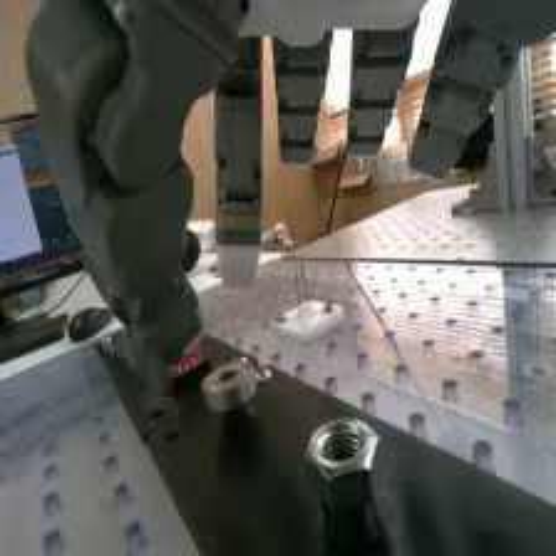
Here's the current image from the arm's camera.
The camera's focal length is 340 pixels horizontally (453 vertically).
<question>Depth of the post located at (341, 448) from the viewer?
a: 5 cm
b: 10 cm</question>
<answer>b</answer>
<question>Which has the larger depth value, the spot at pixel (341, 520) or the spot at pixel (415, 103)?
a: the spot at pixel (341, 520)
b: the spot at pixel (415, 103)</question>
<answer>b</answer>
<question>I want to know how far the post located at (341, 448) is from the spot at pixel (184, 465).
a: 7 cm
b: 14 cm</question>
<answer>a</answer>
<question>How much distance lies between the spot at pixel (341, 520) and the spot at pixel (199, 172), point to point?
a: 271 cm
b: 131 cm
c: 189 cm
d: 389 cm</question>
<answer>a</answer>
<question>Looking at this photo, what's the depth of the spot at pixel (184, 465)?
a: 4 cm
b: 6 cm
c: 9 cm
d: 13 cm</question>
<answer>d</answer>
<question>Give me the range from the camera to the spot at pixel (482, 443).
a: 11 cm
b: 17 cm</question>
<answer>a</answer>
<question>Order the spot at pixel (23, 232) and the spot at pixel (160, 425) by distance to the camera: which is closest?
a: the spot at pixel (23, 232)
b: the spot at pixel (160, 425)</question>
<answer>b</answer>
